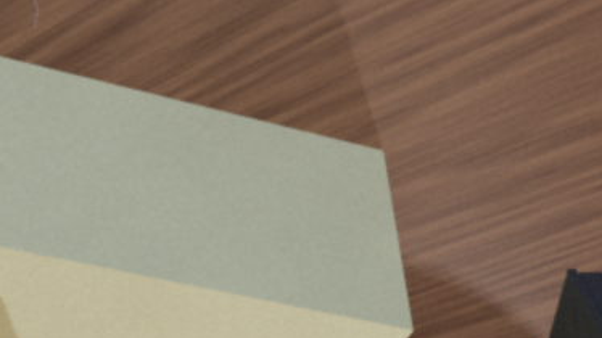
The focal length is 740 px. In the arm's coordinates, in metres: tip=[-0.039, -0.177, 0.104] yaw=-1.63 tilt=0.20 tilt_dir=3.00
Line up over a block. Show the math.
Block: at (55, 229)
Where the gripper would land: (254, 60)
Error right in the image ≈ -0.033 m
Error up in the image ≈ -0.006 m
Image right, in the arm's axes = (cos(yaw), sin(yaw)) = (cos(-1.63), sin(-1.63)) = (-0.059, -0.998)
Image up, in the arm's axes = (-sin(yaw), cos(yaw)) = (0.998, -0.059)
Move = error right × image right + error up × image up = -0.033 × (-0.059, -0.998) + (-0.006) × (0.998, -0.059) = (-0.004, 0.033) m
New position = tip + move = (-0.039, -0.177) + (-0.004, 0.033) = (-0.043, -0.144) m
Distance to move = √((-0.004)² + 0.033²) = 0.033 m
Lined up to begin with (within 0.02 m)? 0.033 ≥ 0.02, so no
